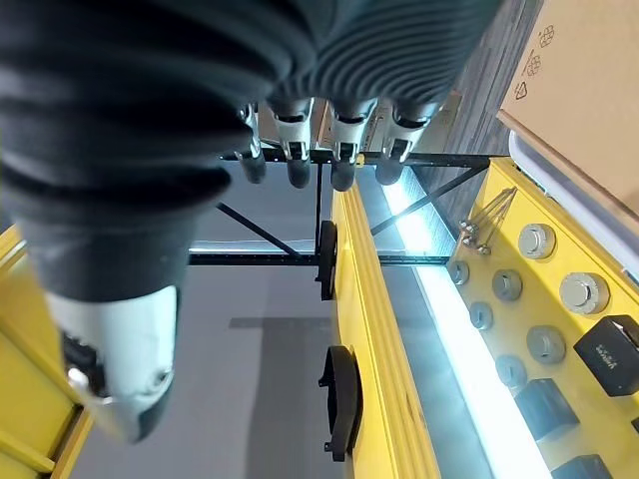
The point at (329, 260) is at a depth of 0.914 metres.
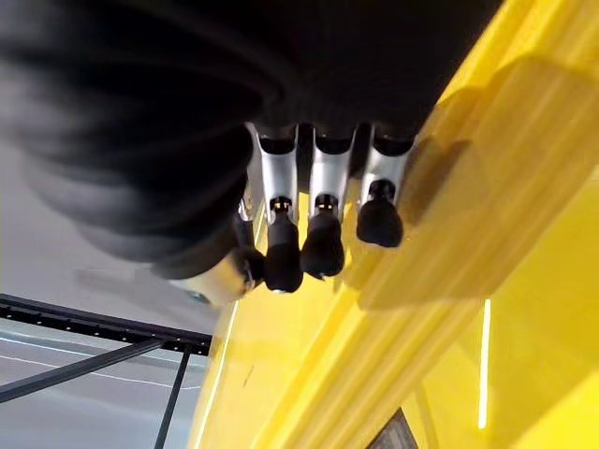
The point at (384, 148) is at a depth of 0.080 metres.
